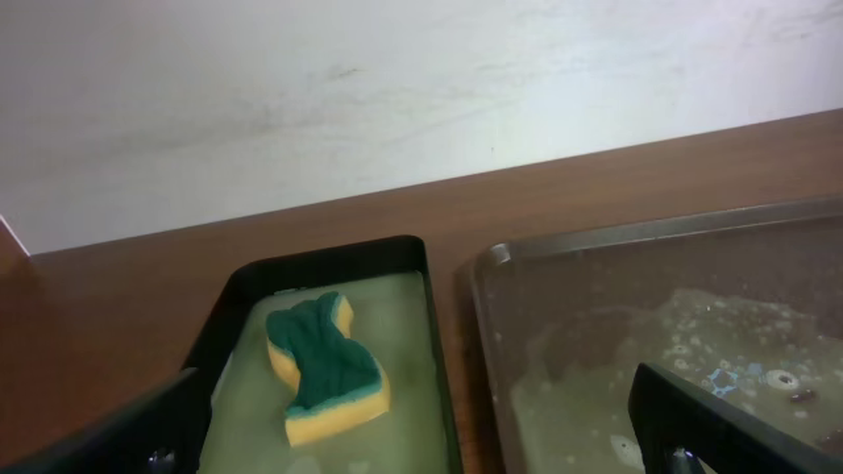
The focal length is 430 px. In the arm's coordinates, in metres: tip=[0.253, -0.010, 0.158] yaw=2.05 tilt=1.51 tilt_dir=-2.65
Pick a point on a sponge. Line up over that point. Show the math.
Sponge: pixel (326, 366)
Going straight down, the gripper lands: below the picture
Error right in the picture: about -0.087 m
Error up in the picture: about 0.145 m
Picture right, in the arm's axes = (cos(yaw), sin(yaw)) = (cos(2.05), sin(2.05)) = (-0.461, 0.887)
Picture up, in the arm's axes = (-sin(yaw), cos(yaw)) = (-0.887, -0.461)
Move = error right * picture right + error up * picture up = -0.087 * (-0.461, 0.887) + 0.145 * (-0.887, -0.461) = (-0.089, -0.144) m
New position = tip + move = (0.253, -0.010) + (-0.089, -0.144) = (0.164, -0.154) m
Length of the move = sqrt((-0.089)^2 + (-0.144)^2) = 0.169 m
Lined up to begin with (within 0.02 m)? 0.169 >= 0.02, so no
